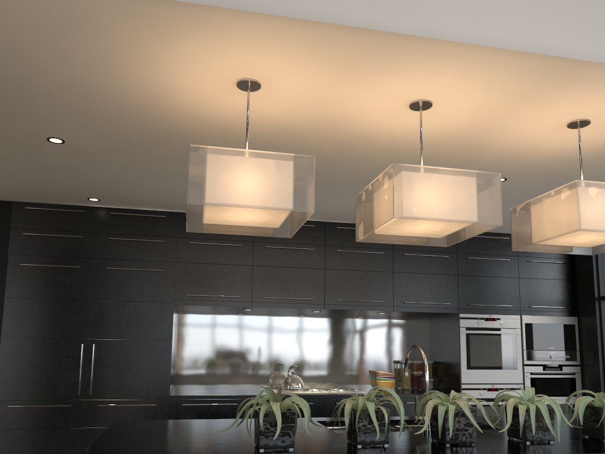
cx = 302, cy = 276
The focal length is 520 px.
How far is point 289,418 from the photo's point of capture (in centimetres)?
204

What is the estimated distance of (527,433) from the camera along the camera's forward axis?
7.39ft

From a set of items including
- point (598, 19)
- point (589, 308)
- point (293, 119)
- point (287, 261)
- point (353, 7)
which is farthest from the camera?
point (589, 308)

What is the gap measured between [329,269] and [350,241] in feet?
1.17

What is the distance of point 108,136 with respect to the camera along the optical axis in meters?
3.20

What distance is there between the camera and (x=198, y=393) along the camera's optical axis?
16.2 feet

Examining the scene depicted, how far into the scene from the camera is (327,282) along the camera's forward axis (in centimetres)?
514

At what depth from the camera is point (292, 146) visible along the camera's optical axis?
3317 millimetres

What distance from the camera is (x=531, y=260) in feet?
18.5

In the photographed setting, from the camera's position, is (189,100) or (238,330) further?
(238,330)

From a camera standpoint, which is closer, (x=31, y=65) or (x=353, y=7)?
(x=353, y=7)

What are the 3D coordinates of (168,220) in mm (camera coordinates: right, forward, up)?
(-1255, 4892, 527)

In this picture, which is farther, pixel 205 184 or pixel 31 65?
pixel 31 65

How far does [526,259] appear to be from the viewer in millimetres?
5641

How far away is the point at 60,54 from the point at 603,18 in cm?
244

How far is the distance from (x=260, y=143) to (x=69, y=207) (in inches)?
92.6

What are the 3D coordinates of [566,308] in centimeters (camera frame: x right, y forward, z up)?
(287, 567, -35)

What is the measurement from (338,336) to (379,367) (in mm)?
585

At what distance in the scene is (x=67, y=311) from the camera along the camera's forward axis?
15.1 feet

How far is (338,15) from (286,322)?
13.0 ft

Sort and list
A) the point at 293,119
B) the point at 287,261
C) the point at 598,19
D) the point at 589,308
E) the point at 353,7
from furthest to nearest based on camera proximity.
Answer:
the point at 589,308
the point at 287,261
the point at 293,119
the point at 598,19
the point at 353,7

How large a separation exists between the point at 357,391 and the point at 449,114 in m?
3.12

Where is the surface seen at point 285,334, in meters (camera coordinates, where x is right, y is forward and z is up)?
(-0.18, 5.68, -0.62)
